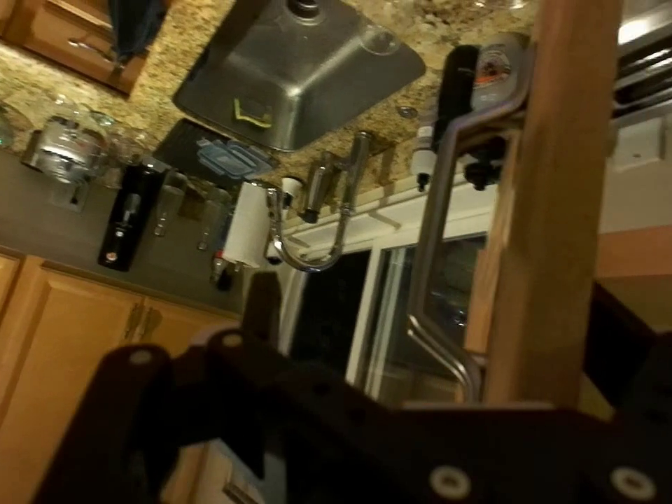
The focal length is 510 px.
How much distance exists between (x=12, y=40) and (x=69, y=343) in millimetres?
962

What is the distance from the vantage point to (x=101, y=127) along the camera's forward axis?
5.904 ft

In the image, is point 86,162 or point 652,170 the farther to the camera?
point 86,162

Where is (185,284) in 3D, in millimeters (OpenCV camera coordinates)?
(-615, 133, 2088)

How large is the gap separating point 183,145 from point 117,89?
254 mm

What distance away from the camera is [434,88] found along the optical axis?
1113 mm

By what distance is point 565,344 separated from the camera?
5.19 inches

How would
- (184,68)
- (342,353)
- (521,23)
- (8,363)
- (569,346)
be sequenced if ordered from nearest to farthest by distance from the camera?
(569,346)
(521,23)
(184,68)
(342,353)
(8,363)

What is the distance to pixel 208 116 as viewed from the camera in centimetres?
158.2

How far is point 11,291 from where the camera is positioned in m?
1.676

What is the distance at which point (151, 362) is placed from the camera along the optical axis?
0.105 meters

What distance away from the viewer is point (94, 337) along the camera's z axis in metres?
1.739

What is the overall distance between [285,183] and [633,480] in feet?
5.770

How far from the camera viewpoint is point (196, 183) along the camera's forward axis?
6.675ft

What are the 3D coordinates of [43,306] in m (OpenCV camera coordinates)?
(-0.979, 0.184, 1.694)

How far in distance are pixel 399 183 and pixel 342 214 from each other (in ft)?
0.556

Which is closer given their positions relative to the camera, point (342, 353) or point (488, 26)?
point (488, 26)

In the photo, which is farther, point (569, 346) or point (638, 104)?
point (638, 104)

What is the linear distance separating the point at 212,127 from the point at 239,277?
78.6 centimetres

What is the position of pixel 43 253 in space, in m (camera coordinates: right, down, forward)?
(-1.103, 0.004, 1.908)

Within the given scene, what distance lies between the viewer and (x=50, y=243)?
75.83 inches

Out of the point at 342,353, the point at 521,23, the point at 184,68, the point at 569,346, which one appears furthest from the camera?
the point at 342,353

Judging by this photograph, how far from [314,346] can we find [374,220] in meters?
0.485
